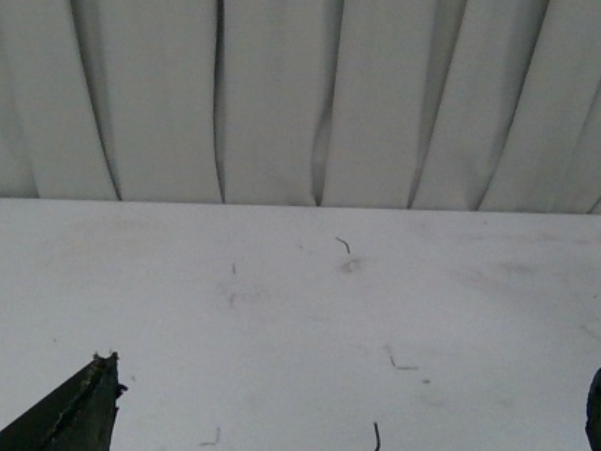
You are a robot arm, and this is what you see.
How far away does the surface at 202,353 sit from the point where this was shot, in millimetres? The surface at 202,353 has a depth from the camera of 467 millimetres.
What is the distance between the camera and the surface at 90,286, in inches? The camera sees the surface at 90,286 at a depth of 21.3 inches.
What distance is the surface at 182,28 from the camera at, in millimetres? The z-distance from the camera to the surface at 182,28 is 557 millimetres.
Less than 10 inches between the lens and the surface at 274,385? no
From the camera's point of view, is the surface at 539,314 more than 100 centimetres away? no
